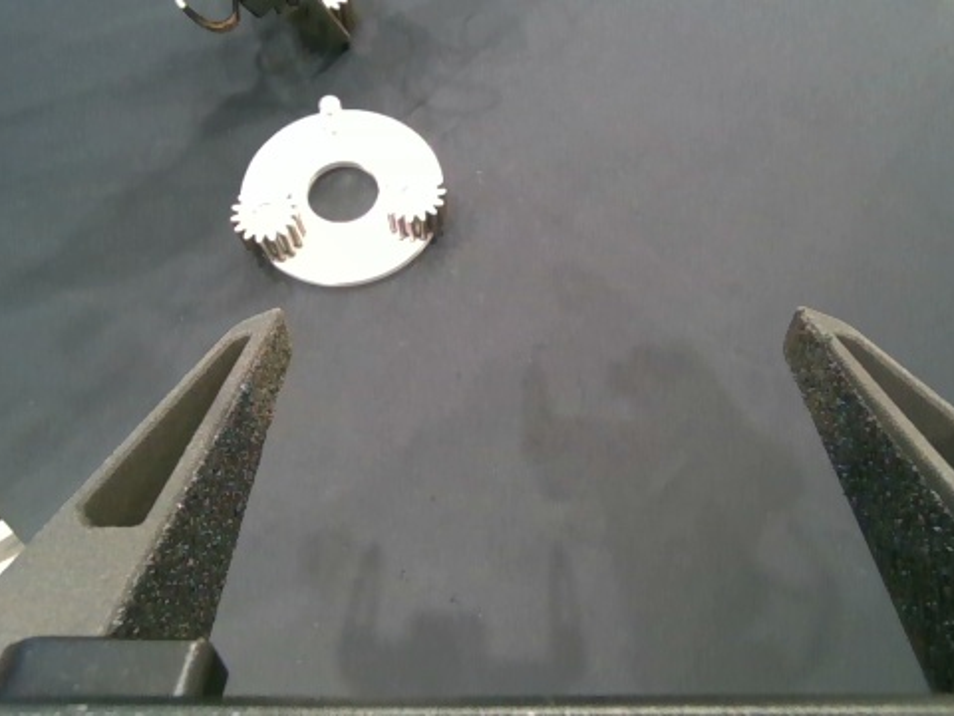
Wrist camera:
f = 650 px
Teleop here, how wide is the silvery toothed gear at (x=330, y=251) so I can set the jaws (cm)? 13.9 centimeters
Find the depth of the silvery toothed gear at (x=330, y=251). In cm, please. 42.7 centimeters
